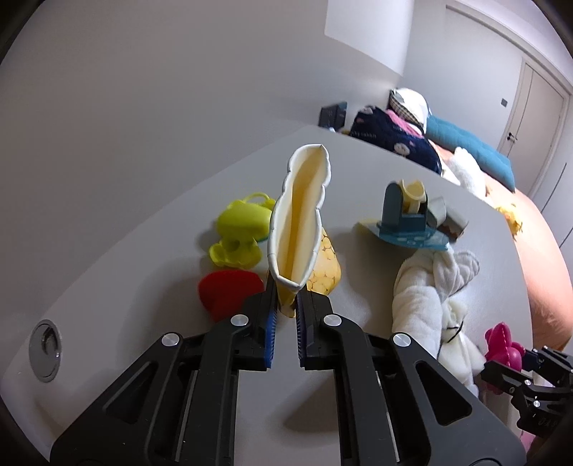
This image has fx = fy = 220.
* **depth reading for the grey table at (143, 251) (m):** 0.18
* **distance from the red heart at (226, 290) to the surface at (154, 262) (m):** 0.09
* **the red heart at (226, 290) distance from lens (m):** 0.14
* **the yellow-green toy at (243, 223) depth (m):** 0.18
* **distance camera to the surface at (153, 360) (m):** 0.05
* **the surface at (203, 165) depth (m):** 0.25
